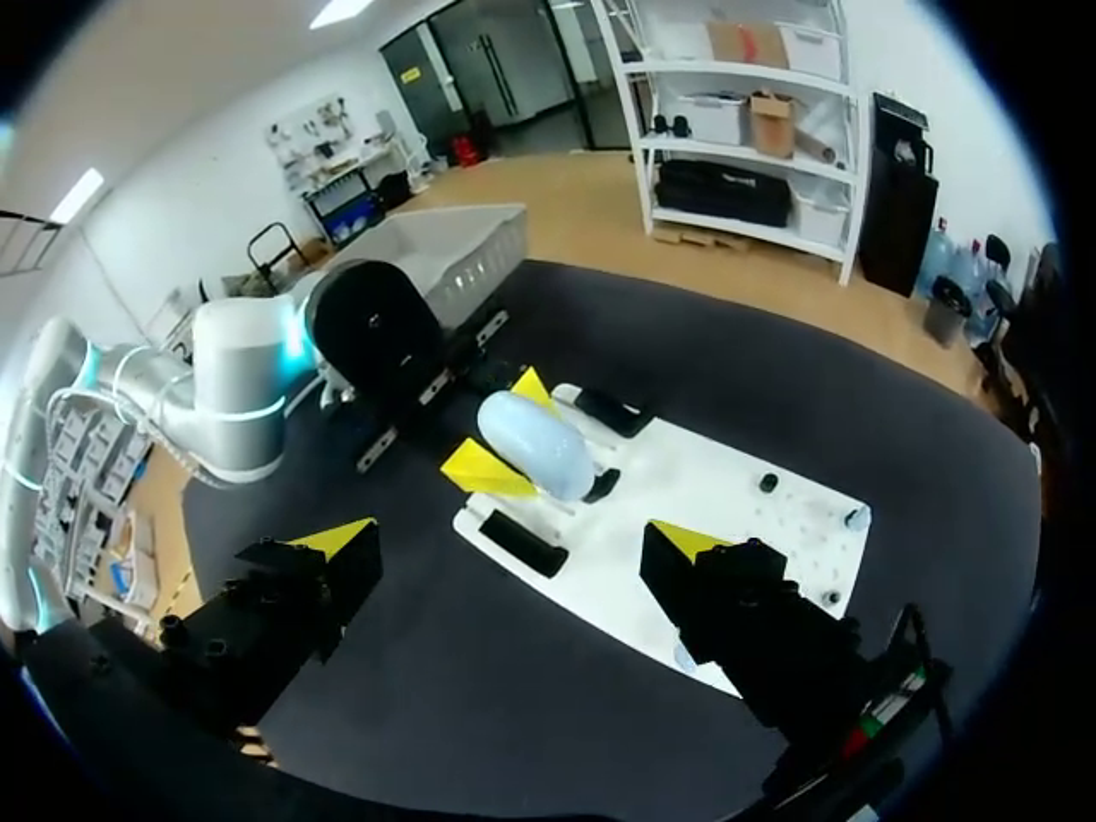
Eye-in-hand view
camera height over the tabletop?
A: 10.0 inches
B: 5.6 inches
A
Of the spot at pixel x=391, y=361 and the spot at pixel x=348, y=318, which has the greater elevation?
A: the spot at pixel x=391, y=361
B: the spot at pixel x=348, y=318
B
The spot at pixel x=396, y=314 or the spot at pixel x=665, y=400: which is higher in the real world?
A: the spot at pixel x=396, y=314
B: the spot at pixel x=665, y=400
A
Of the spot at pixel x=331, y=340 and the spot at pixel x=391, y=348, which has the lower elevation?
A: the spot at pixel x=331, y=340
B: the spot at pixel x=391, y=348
B
